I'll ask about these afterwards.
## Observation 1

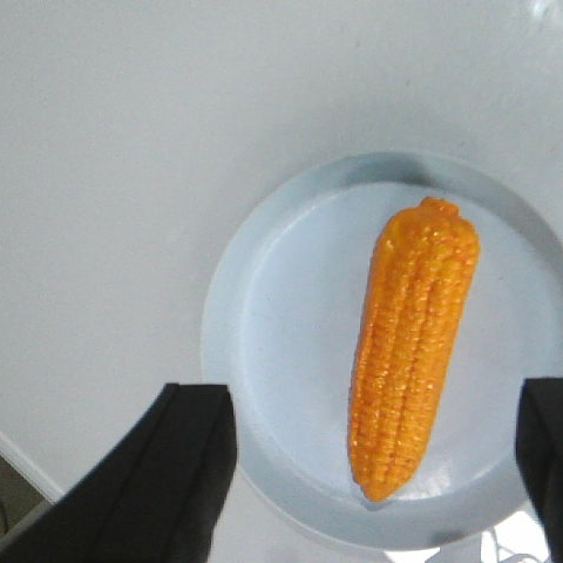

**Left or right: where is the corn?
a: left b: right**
b

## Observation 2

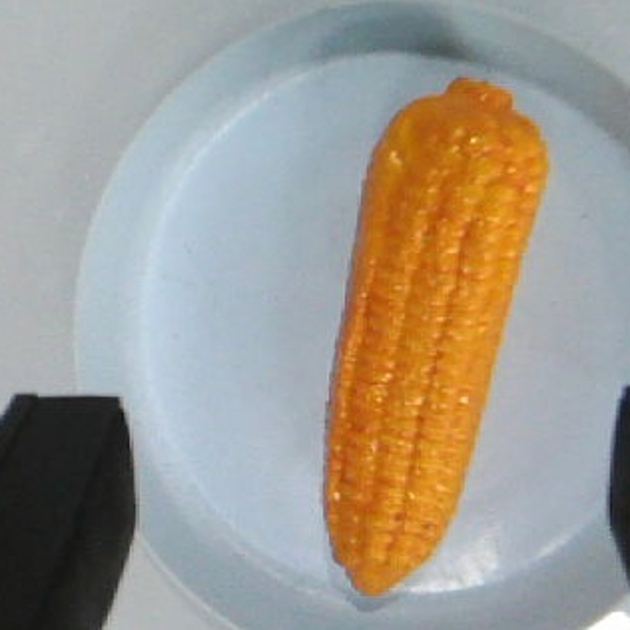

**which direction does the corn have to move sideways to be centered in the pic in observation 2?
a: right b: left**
b

